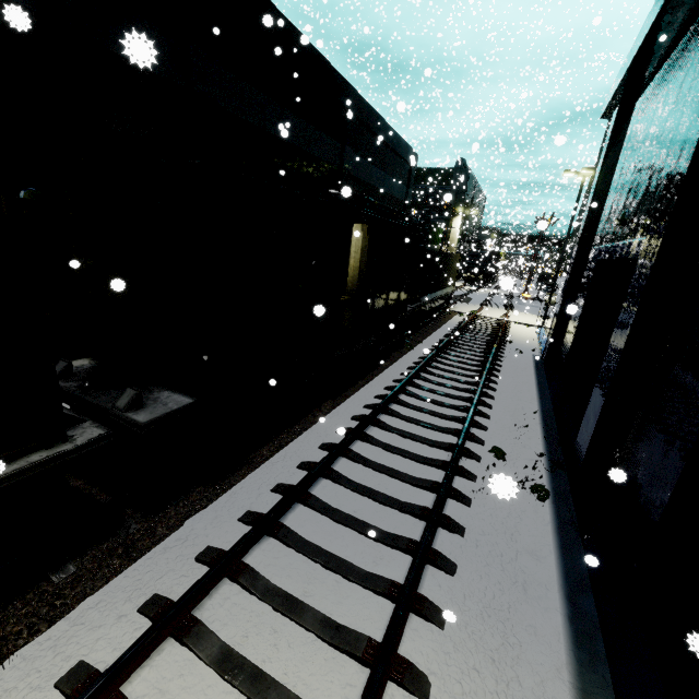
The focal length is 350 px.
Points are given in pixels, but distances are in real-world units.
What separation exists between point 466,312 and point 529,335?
4.31 m

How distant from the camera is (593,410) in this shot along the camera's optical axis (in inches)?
267

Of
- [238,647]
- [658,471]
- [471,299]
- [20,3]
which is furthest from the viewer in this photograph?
[471,299]

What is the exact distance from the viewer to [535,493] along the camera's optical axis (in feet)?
20.9

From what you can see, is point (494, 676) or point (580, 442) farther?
point (580, 442)

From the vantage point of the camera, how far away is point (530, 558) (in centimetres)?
525

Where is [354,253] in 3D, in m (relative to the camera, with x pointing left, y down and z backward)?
(-0.22, -4.23, -15.47)

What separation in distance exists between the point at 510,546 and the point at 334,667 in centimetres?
323

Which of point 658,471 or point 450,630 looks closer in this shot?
point 450,630

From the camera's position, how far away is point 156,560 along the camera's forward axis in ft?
14.7

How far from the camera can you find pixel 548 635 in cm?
420

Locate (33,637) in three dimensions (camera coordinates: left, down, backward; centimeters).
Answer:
(324, 294, -358)

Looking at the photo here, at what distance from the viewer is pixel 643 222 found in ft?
27.2

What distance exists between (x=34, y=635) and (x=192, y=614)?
1.57 metres

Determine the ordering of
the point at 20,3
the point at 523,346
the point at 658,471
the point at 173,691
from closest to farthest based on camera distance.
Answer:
the point at 173,691
the point at 658,471
the point at 20,3
the point at 523,346

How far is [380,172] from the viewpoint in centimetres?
2175

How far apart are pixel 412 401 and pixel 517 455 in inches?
117

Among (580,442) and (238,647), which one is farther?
(580,442)

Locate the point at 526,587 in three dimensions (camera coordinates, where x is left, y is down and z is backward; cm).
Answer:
(-242, 324, -477)

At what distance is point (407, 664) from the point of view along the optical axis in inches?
138

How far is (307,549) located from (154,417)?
2.77 m

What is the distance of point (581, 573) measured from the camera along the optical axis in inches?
200

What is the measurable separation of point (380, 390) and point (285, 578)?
257 inches
